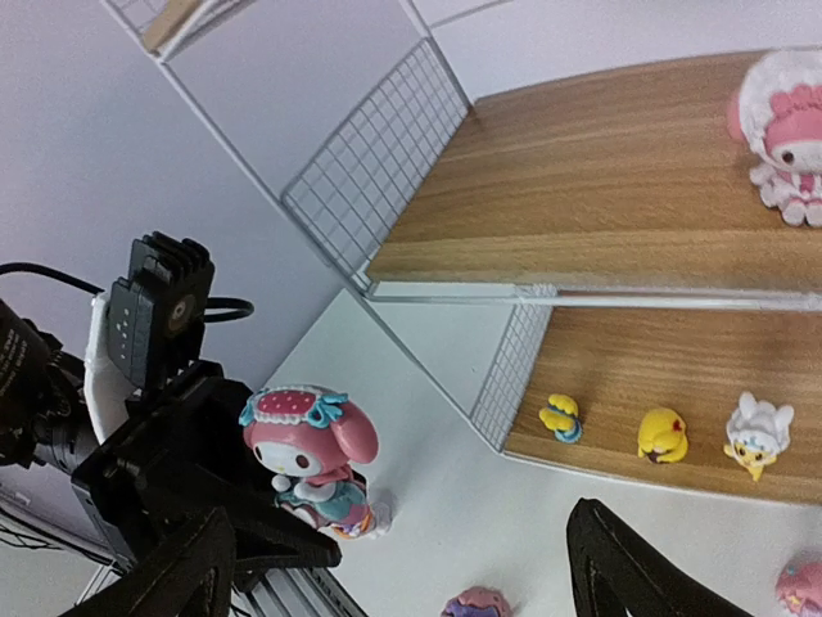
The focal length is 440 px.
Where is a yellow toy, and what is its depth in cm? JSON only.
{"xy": [560, 417], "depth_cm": 33.1}
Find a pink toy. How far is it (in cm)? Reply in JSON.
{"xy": [763, 102], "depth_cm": 9.4}
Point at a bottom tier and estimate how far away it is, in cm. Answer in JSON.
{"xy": [626, 363], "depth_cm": 37.3}
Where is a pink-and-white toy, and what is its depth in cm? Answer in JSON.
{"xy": [306, 431], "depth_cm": 14.2}
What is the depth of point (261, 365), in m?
0.684
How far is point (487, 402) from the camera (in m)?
0.368
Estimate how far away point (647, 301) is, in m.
0.149
